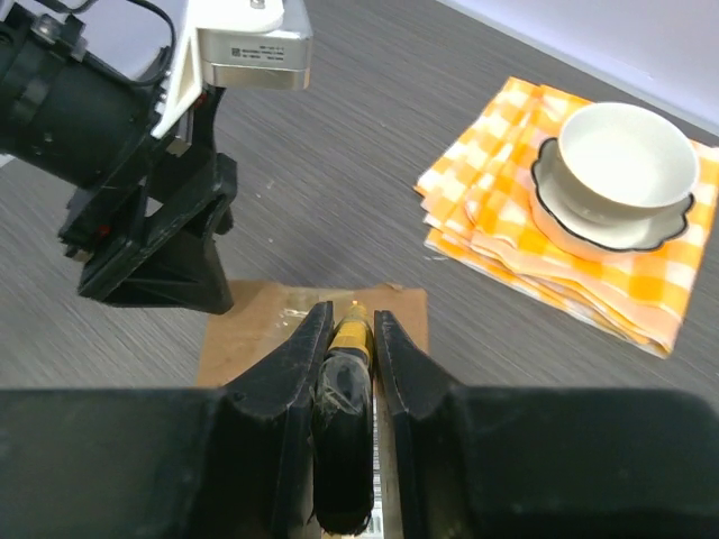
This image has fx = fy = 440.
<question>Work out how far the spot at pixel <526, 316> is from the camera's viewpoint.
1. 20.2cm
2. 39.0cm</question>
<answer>2</answer>
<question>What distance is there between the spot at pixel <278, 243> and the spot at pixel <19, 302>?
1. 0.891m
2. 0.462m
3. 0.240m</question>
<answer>3</answer>
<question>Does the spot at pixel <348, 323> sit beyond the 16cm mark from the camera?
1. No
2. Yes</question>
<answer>1</answer>
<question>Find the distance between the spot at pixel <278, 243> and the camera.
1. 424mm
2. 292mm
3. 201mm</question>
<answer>1</answer>
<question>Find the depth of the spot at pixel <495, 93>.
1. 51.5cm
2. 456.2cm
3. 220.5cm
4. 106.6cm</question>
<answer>1</answer>
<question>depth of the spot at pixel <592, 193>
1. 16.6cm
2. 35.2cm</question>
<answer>2</answer>
